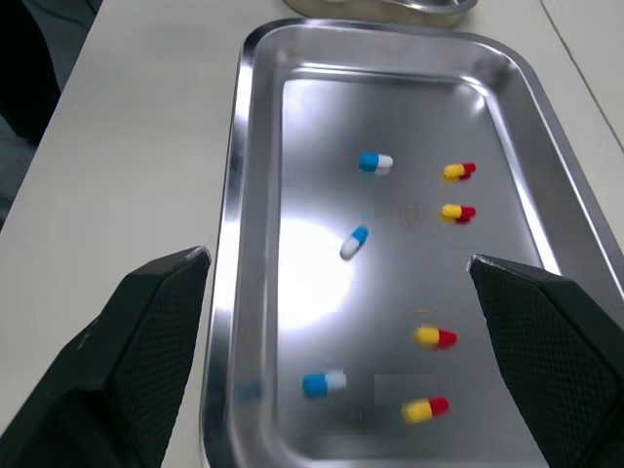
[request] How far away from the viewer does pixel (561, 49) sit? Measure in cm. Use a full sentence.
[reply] The camera sees pixel (561, 49) at a depth of 32.9cm.
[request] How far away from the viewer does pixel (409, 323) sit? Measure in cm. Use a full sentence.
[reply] The camera sees pixel (409, 323) at a depth of 19.3cm.
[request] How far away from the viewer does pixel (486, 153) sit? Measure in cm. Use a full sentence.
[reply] The camera sees pixel (486, 153) at a depth of 25.7cm.
